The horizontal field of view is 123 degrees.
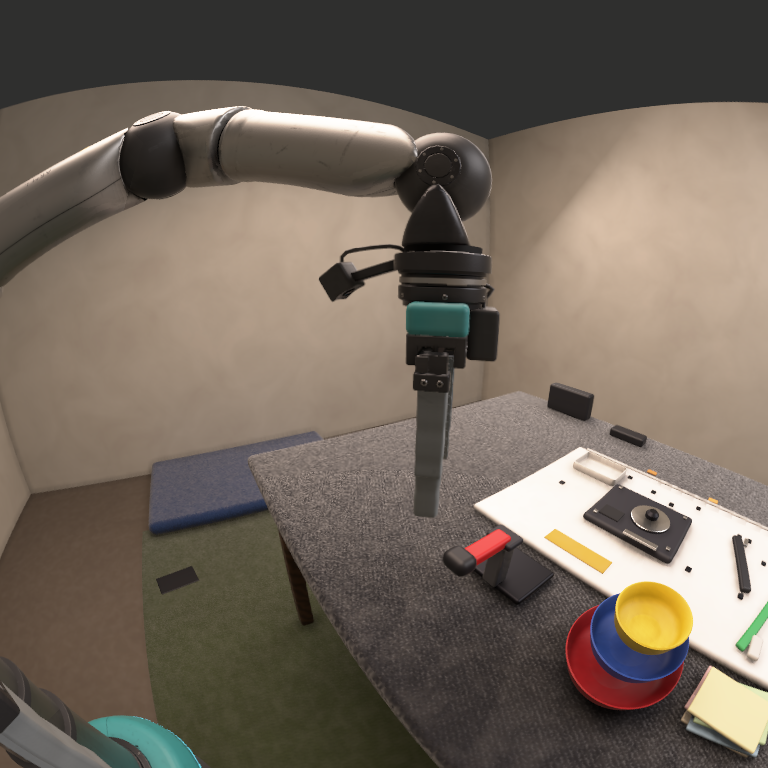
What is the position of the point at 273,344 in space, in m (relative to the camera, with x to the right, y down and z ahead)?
(-0.733, -0.262, 2.278)

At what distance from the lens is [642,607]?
1.004 ft

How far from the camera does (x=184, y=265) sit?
1837mm

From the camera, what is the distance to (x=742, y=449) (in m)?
1.396

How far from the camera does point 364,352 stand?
266.1cm

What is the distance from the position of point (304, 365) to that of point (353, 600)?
2070mm

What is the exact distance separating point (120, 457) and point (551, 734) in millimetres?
2532

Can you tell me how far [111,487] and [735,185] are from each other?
437.5 cm

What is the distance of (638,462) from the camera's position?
0.842 m

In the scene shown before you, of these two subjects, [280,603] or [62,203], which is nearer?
[62,203]

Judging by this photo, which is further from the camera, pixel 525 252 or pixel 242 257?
pixel 525 252

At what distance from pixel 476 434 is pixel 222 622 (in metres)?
1.171

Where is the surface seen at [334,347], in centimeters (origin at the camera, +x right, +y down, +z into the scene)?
(-35.4, -26.1, 252.1)

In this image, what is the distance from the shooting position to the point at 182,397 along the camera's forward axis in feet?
6.666

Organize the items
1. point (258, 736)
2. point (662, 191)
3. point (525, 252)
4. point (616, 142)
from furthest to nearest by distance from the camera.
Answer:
point (525, 252)
point (616, 142)
point (662, 191)
point (258, 736)

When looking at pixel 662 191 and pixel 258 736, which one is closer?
pixel 258 736

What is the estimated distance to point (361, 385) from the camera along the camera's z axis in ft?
8.929

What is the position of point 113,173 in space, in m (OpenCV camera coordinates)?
(-0.240, -0.187, 0.212)

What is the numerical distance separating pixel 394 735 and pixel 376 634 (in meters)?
0.716

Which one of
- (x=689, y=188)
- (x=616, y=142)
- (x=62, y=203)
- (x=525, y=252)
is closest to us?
(x=62, y=203)

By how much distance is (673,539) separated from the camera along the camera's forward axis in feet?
1.594

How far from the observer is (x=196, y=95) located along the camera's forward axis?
1.504 meters

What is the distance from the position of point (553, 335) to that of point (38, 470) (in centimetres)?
397.4
